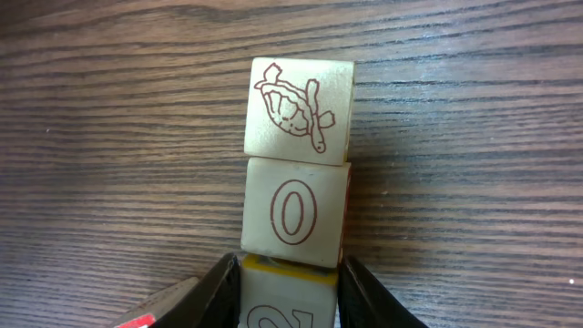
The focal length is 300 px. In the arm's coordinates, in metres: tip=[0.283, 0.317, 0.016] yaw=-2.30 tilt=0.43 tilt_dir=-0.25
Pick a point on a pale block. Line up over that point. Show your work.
Pale block: at (288, 291)
Where the gripper would land: (288, 271)
Offset right in the image ≈ 0.001 m
Offset up in the image ≈ -0.003 m
Image right, in the arm's axes = (cos(yaw), sin(yaw)) = (cos(-2.30), sin(-2.30)) = (-0.666, -0.746)
Image up, in the arm's axes = (-sin(yaw), cos(yaw)) = (0.746, -0.666)
Move = offset right × image right + offset up × image up = 0.001 × (-0.666, -0.746) + (-0.003) × (0.746, -0.666) = (-0.003, 0.001) m
Target = tip + move = (0.283, 0.317) + (-0.003, 0.001) = (0.280, 0.318) m
Length of the move = √((-0.003)² + 0.001²) = 0.003 m
Lined up before the move (within 0.02 m)? 0.003 < 0.02, so yes
